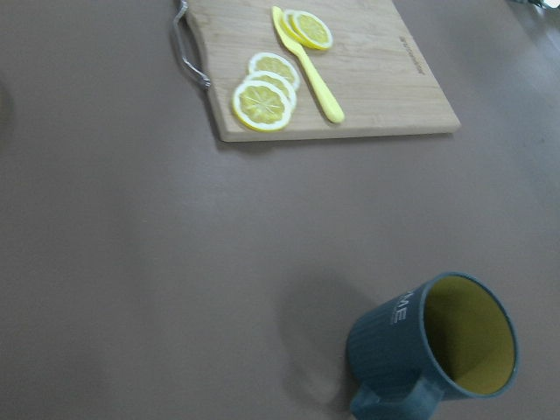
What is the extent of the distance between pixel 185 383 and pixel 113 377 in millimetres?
47

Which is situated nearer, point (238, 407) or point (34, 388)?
point (34, 388)

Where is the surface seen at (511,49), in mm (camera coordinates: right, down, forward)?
(423, -299, 742)

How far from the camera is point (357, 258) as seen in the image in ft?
1.261

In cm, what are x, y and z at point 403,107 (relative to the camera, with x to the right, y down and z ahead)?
(15.0, -12.8, 49.6)

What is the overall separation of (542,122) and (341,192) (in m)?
0.454

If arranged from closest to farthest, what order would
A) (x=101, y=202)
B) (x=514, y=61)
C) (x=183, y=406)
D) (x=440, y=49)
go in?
(x=183, y=406), (x=101, y=202), (x=440, y=49), (x=514, y=61)

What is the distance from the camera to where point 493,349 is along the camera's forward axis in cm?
29.2

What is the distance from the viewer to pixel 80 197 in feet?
1.010

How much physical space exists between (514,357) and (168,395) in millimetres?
234

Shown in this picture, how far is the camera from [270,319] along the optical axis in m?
0.323

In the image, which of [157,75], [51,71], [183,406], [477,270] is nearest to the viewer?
[183,406]

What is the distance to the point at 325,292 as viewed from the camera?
353 mm

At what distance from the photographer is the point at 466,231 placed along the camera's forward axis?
463mm

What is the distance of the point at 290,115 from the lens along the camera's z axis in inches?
15.73

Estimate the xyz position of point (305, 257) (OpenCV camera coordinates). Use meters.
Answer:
(0.023, 0.040, 0.362)

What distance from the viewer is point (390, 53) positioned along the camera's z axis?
541 millimetres

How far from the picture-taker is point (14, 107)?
319 mm

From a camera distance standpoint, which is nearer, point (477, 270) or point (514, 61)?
point (477, 270)

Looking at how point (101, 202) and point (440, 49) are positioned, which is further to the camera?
point (440, 49)

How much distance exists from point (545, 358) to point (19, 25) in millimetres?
599

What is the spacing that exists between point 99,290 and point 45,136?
0.134 meters

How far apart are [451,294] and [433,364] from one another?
7.7cm
